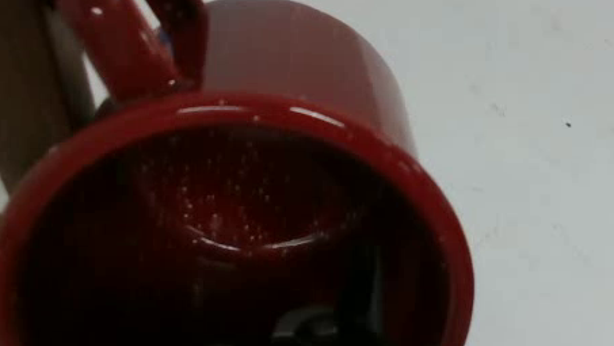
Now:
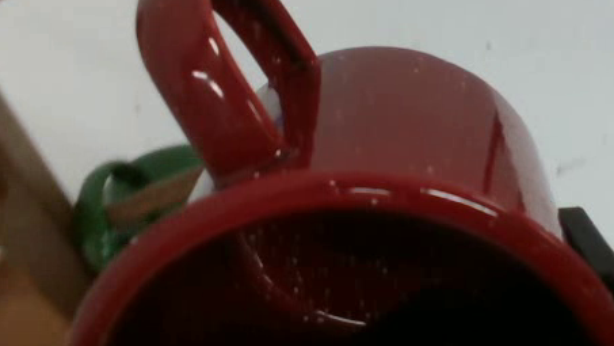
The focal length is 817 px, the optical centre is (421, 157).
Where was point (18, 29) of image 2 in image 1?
hidden
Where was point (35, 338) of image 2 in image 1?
hidden
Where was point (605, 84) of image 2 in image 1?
out of view
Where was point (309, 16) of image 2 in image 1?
[391, 56]
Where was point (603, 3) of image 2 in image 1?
out of view
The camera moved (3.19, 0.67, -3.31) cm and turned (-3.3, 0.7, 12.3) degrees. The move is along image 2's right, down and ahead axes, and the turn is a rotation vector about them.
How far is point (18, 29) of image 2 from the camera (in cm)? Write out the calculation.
Match in image 1: hidden, so can't triangulate
Depth by eye ≈ 50.2 cm
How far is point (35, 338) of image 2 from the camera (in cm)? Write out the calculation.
Match in image 1: hidden, so can't triangulate
Depth by eye ≈ 39.8 cm
